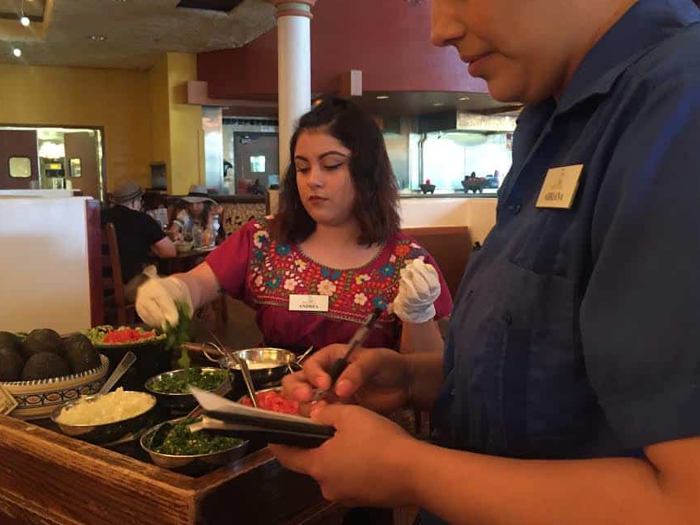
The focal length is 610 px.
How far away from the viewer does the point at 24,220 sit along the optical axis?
2.02 m

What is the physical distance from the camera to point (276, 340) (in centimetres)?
196

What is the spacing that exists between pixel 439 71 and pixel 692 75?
25.5 feet

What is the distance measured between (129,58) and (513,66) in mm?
8548

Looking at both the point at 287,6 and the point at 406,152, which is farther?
the point at 406,152

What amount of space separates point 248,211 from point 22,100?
405 centimetres

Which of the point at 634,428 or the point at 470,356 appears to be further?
the point at 470,356

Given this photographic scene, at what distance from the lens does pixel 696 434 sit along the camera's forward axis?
16.3 inches

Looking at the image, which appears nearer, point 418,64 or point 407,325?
point 407,325

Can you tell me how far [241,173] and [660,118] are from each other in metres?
9.27

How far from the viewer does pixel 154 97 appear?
8.66 m

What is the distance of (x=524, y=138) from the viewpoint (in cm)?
81

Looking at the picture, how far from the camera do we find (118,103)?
354 inches

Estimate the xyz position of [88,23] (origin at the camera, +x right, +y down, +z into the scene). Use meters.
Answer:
(-2.75, -2.51, 6.35)

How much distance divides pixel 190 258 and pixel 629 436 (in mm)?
4732

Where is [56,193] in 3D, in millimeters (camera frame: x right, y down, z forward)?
(-1973, -465, 4073)

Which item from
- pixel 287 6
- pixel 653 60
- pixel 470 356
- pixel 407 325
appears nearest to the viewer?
pixel 653 60

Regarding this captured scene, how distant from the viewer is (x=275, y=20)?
672 centimetres

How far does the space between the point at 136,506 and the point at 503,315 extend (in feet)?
1.85

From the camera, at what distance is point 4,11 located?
22.1ft

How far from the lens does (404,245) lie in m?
2.03

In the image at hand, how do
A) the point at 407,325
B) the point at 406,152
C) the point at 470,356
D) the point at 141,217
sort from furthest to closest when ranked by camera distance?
the point at 406,152 → the point at 141,217 → the point at 407,325 → the point at 470,356

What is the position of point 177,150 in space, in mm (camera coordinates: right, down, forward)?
(-2303, -1496, 8088)
